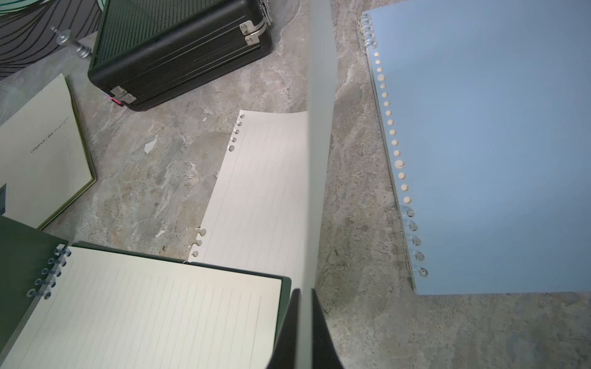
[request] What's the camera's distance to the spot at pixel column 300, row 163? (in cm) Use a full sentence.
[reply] From the viewpoint of this photo, the spot at pixel column 300, row 163 is 20.2 cm away.
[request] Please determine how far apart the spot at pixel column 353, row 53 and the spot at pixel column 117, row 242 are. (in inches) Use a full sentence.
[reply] The 3D distance between the spot at pixel column 353, row 53 and the spot at pixel column 117, row 242 comes to 12.8 in.
